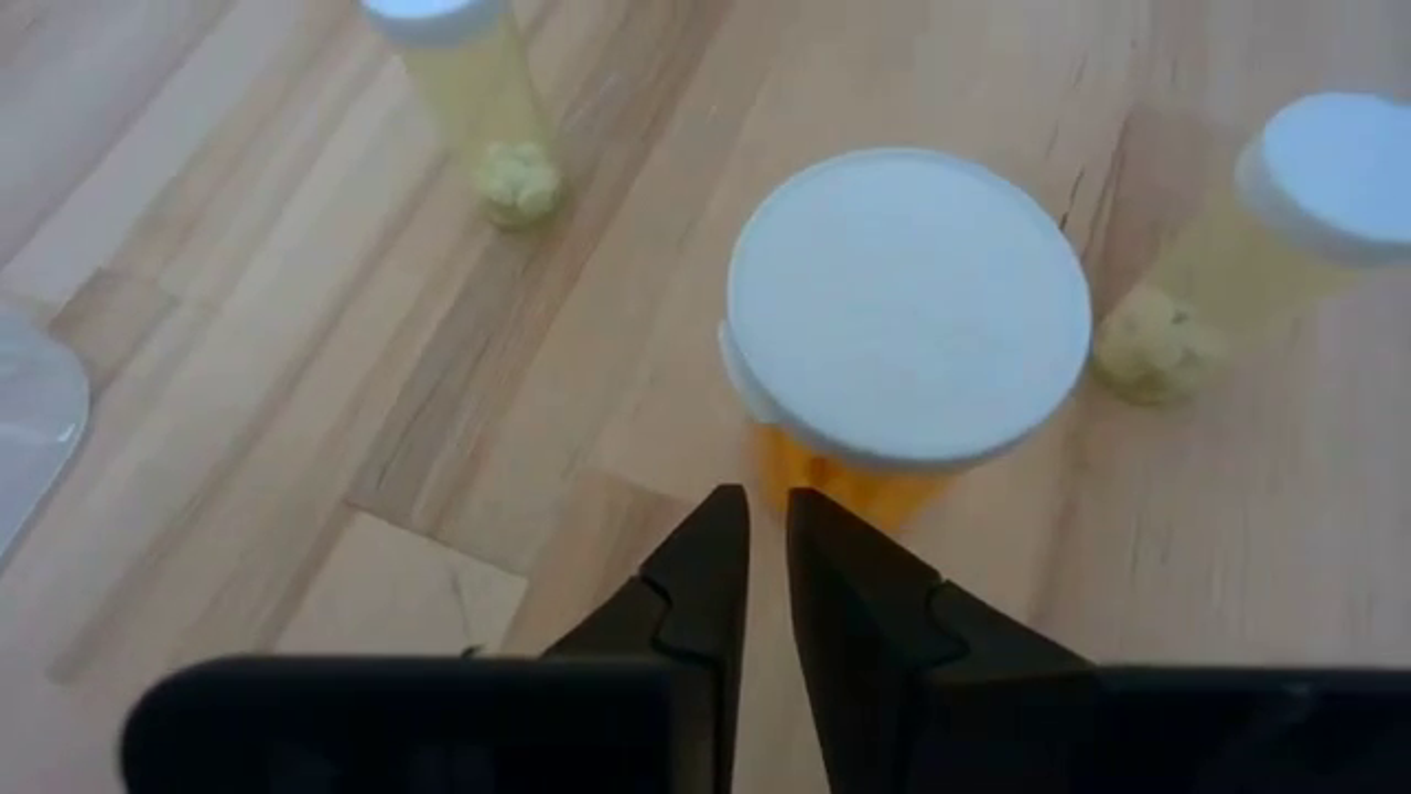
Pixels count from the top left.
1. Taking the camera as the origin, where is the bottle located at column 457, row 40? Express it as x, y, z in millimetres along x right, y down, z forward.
(-45, -64, 125)
